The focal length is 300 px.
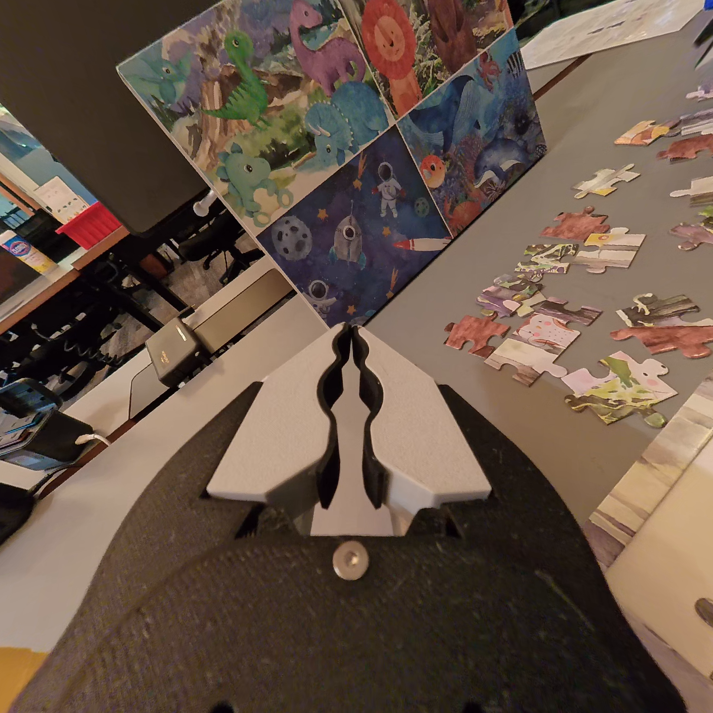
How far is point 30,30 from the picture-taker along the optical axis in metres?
0.181

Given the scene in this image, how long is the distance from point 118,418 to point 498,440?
0.440 metres

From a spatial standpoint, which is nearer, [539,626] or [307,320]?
[539,626]

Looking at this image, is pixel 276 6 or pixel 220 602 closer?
pixel 220 602

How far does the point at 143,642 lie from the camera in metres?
0.041

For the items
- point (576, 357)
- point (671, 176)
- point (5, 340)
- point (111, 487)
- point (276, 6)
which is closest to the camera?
point (576, 357)

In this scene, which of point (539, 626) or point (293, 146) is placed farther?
point (293, 146)

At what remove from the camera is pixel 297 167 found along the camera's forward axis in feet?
0.721

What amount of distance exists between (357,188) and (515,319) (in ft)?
0.521

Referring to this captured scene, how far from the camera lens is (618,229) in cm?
21.4

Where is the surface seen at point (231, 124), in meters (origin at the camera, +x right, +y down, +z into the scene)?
(-0.083, -0.153, 0.198)

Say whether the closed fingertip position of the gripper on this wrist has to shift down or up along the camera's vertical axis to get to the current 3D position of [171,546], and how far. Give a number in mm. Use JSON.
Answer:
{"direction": "down", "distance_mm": 50}

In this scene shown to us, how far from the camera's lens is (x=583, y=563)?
54 millimetres

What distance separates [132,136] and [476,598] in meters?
0.299

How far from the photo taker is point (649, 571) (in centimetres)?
11.2

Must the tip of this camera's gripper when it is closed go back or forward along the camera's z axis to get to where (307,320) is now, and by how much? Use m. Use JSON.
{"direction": "forward", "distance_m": 0.167}

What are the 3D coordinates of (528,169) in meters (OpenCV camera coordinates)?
(0.178, -0.194, 0.310)

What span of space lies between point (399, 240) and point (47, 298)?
1.659m

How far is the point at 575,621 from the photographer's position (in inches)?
1.72

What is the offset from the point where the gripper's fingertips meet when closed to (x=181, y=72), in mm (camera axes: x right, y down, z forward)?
(-106, -158, 29)

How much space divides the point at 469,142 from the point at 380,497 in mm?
322

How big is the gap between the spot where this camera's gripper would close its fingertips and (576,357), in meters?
0.129

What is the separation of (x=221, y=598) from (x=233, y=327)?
1.228ft

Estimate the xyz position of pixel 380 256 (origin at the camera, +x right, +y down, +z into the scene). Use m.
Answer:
(0.021, -0.088, 0.262)

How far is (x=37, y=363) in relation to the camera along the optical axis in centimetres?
156.8

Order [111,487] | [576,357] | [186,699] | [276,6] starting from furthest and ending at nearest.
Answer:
1. [111,487]
2. [276,6]
3. [576,357]
4. [186,699]

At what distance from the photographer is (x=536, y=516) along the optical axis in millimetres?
61
